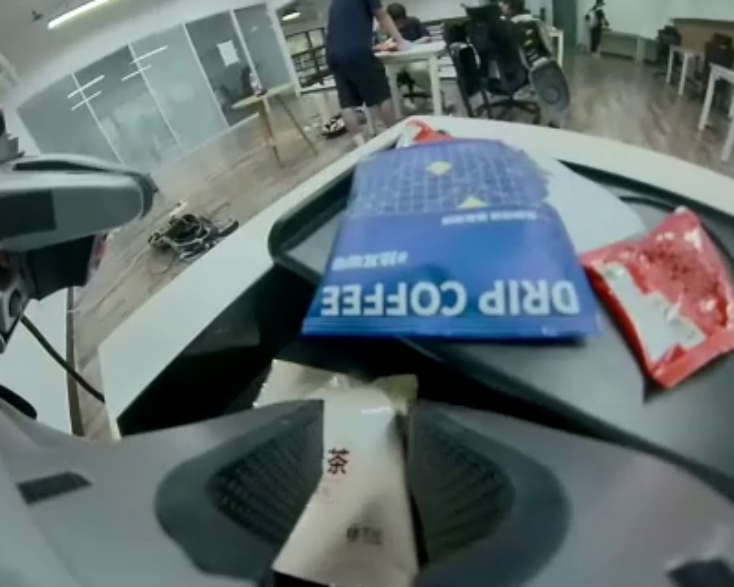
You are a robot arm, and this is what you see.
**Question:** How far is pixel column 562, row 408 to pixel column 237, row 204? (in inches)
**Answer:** 99.9

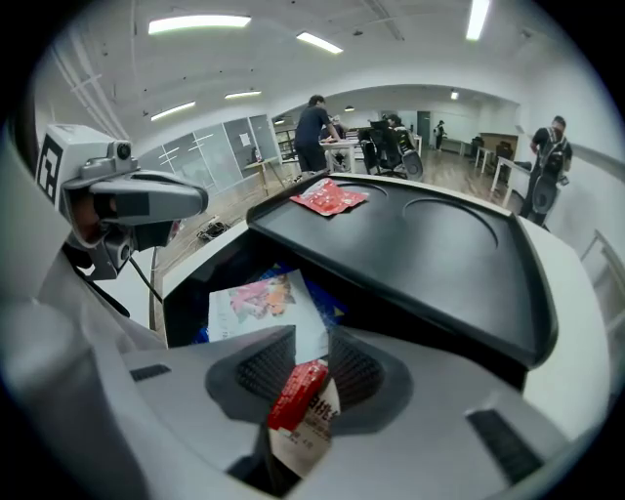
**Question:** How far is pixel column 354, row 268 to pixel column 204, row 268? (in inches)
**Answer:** 5.5

